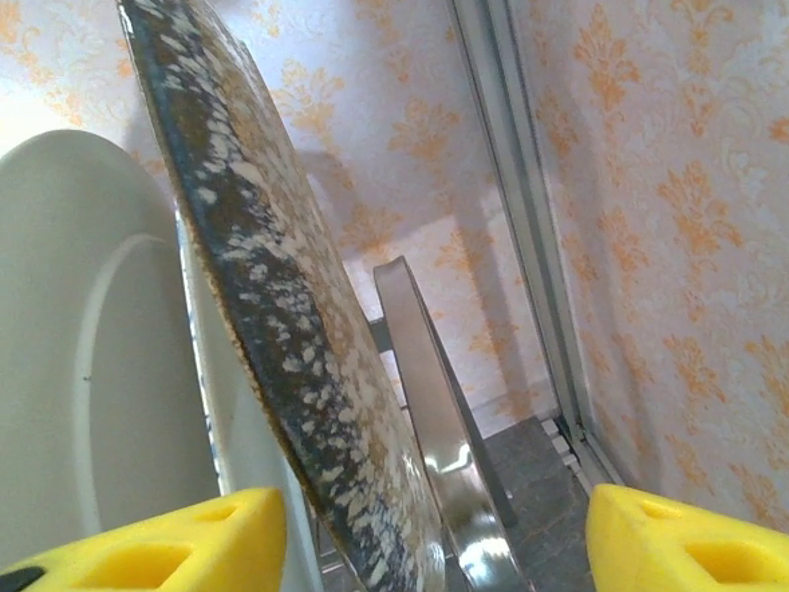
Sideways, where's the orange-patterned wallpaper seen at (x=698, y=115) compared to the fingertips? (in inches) Right: 4.5 inches
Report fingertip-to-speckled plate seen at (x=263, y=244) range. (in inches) 2.3 inches
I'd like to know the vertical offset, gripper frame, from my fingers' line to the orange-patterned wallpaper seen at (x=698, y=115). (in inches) Up: 2.0 inches
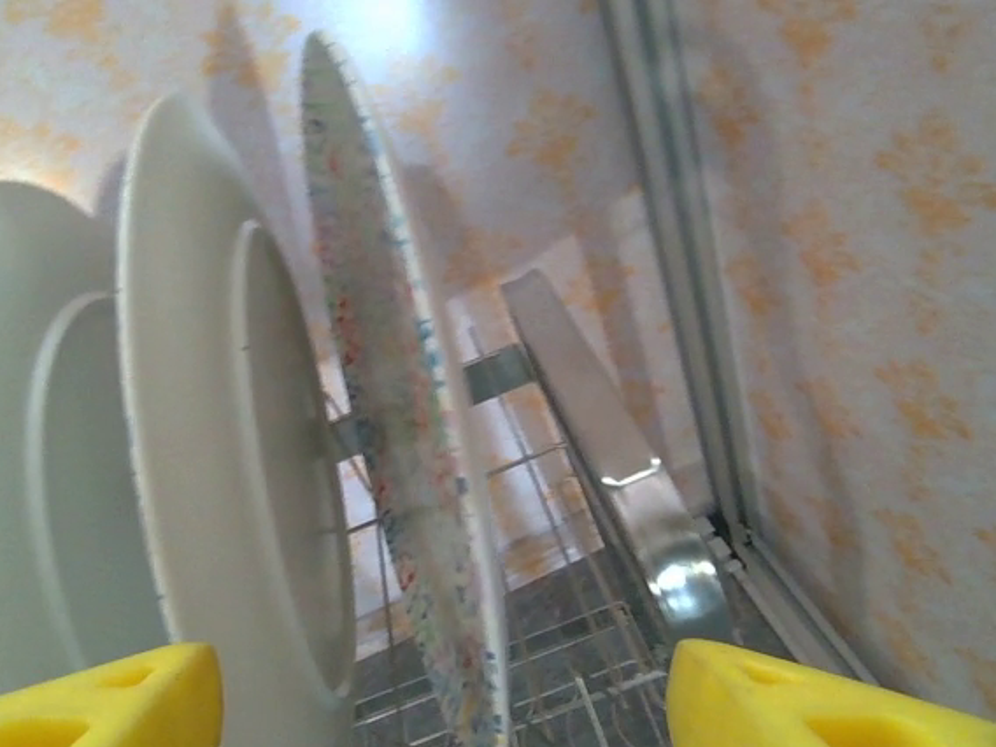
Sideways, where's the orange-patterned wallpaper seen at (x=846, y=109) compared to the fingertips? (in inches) Right: 6.8 inches
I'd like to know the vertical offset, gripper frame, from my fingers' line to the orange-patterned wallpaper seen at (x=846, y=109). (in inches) Up: 2.5 inches
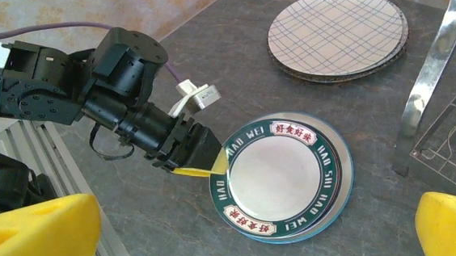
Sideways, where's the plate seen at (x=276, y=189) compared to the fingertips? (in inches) Right: 1.0 inches
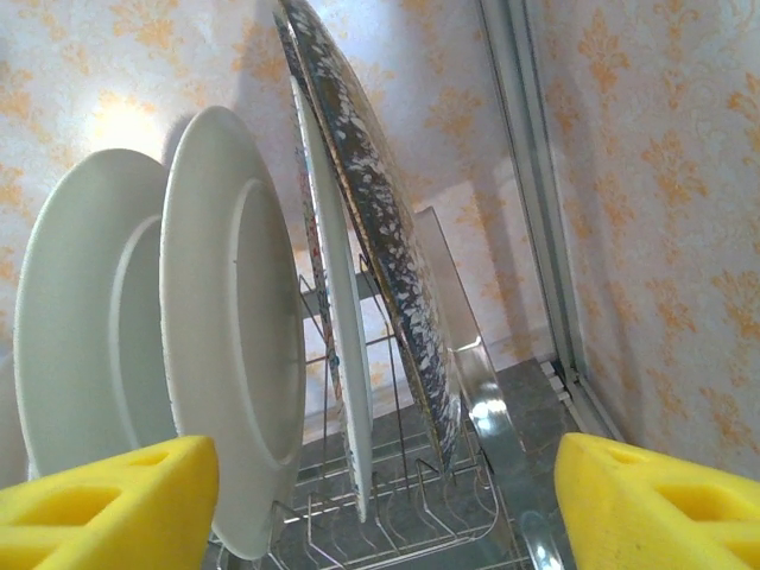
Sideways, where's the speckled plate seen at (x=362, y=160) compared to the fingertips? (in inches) Left: 0.3 inches
